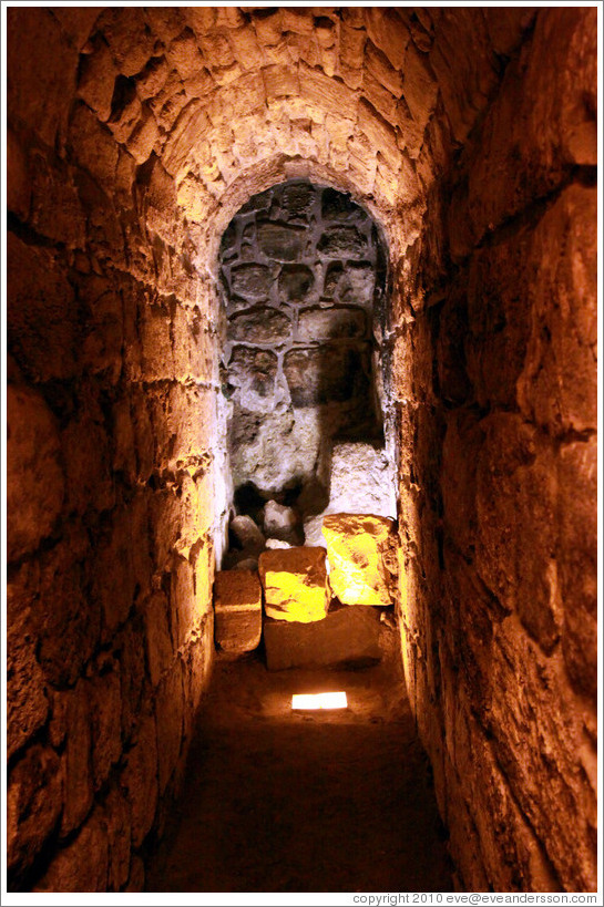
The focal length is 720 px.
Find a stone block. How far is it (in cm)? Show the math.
Position in the image: (577, 559)
Opposite edges: (575, 442), (584, 692)
Size in pixels = √((584 − 575)² + (692 − 442)²) = 250 px
Real size ≈ 41.9 cm
Depth = focal length × real size ÷ size in pixels = 720 × 41.9 ÷ 250 = 120.7 cm
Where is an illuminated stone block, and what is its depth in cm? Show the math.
Position in the image: (325, 640)
Opposite edges: (265, 648), (379, 634)
Size in pixels = √((379 − 265)² + (648 − 634)²) = 115 px
Real size ≈ 49.8 cm
Depth = focal length × real size ÷ size in pixels = 720 × 49.8 ÷ 115 = 311.8 cm
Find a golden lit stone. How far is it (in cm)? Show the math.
Position in the image: (358, 557)
Opposite edges: (350, 514), (366, 604)
Size in pixels = √((366 − 350)² + (604 − 514)²) = 91 px
Real size ≈ 39.9 cm
Depth = focal length × real size ÷ size in pixels = 720 × 39.9 ÷ 91 = 315.7 cm
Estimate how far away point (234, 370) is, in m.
3.882
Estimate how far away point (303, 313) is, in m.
3.849
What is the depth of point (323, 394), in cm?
388.8
